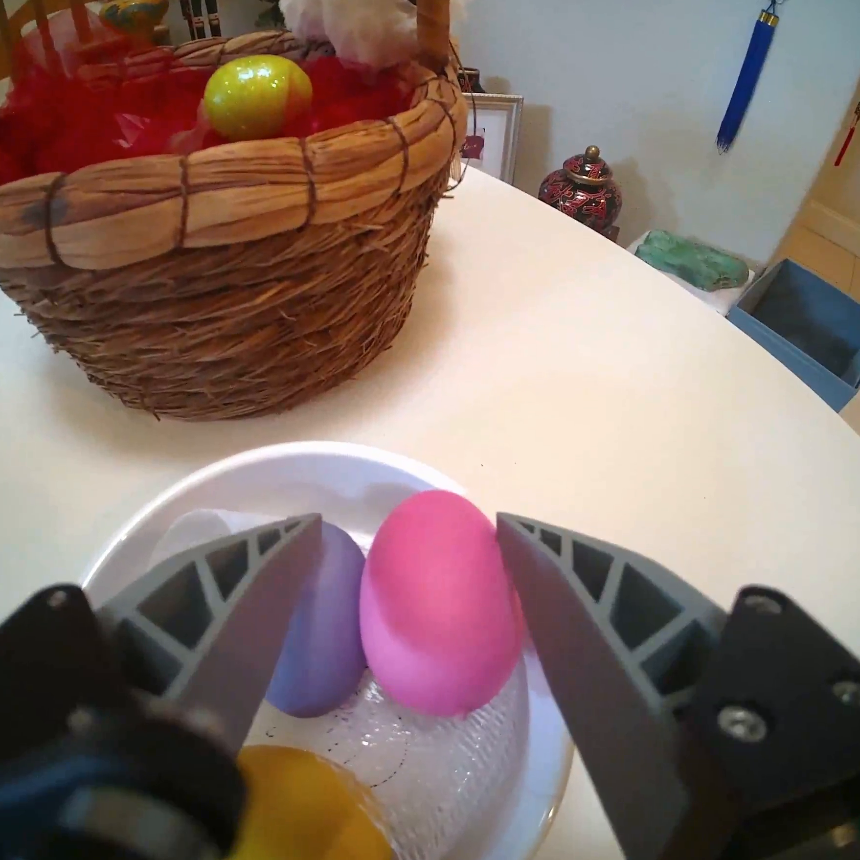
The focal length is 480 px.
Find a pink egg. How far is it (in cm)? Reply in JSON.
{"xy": [441, 639], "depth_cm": 10.2}
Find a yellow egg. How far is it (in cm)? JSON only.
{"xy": [255, 93], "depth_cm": 17.4}
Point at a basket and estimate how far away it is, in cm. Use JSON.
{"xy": [224, 282], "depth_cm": 15.6}
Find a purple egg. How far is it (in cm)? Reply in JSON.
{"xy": [320, 666], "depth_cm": 11.7}
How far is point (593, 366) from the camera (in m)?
0.255
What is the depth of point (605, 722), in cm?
6.5
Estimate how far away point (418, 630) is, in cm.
10.3
